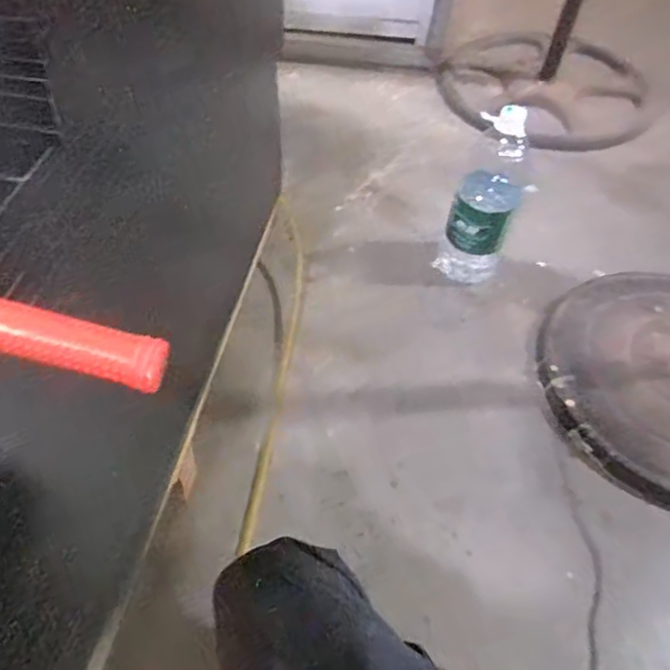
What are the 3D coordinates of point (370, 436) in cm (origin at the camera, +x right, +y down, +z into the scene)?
(5.2, 15.8, 101.6)

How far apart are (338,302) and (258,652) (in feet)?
2.16

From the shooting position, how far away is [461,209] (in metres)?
1.08

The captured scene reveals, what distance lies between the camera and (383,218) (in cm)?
129.8

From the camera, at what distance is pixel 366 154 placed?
1.48 metres

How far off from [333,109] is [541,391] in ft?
2.96

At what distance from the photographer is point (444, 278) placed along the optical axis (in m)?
1.21

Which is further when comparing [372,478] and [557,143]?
[557,143]

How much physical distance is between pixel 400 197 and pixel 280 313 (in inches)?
17.93

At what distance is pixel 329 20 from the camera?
6.015 ft

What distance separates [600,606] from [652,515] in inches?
5.55

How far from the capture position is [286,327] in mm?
1077

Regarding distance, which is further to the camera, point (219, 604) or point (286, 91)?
point (286, 91)

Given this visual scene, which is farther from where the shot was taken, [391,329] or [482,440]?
[391,329]

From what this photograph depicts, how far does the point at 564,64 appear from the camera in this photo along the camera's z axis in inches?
64.11

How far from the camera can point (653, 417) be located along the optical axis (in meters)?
1.03

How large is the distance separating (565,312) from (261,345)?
0.53m

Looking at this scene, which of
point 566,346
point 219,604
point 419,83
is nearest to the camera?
point 219,604

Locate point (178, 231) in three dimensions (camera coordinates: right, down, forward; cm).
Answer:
(-24.1, -16.0, 91.0)

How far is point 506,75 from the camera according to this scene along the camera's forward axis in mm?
1711

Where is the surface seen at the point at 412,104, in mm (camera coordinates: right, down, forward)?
(198, -603, 1598)

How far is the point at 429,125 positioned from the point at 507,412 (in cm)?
80.3

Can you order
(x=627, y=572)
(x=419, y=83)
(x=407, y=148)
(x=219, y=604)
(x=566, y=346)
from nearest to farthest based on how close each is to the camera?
1. (x=219, y=604)
2. (x=627, y=572)
3. (x=566, y=346)
4. (x=407, y=148)
5. (x=419, y=83)
